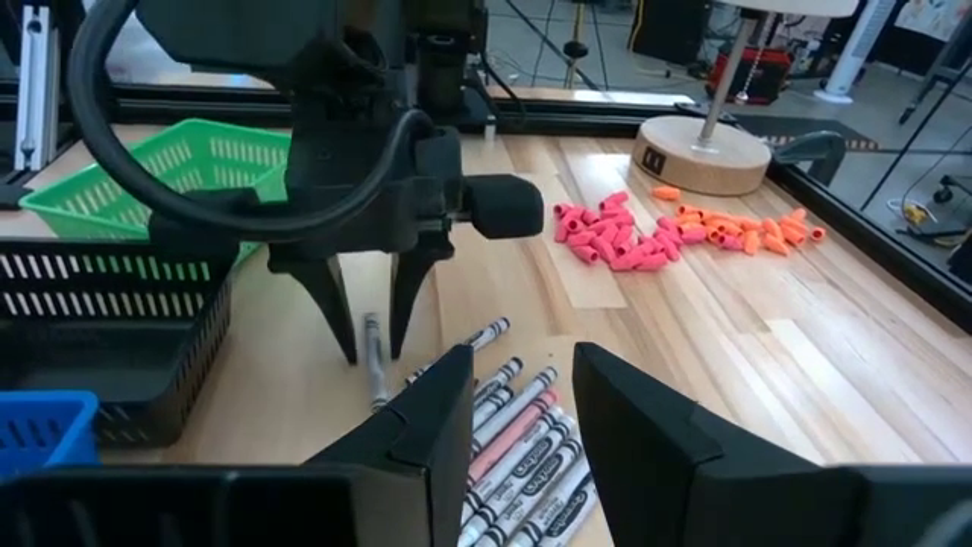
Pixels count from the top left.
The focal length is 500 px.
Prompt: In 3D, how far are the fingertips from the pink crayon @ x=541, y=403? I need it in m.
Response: Roughly 0.169 meters.

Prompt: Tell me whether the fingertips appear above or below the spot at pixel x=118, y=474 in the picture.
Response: Above.

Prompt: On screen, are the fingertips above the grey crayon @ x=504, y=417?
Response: Yes.

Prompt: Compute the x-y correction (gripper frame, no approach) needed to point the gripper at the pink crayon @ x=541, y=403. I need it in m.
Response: Right: 0.021 meters; down: 0.103 meters.

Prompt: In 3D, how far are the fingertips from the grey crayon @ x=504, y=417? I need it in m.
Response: Roughly 0.159 meters.

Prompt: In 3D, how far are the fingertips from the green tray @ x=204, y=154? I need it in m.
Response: Roughly 0.414 meters.

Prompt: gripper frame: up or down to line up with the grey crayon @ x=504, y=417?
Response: Down.

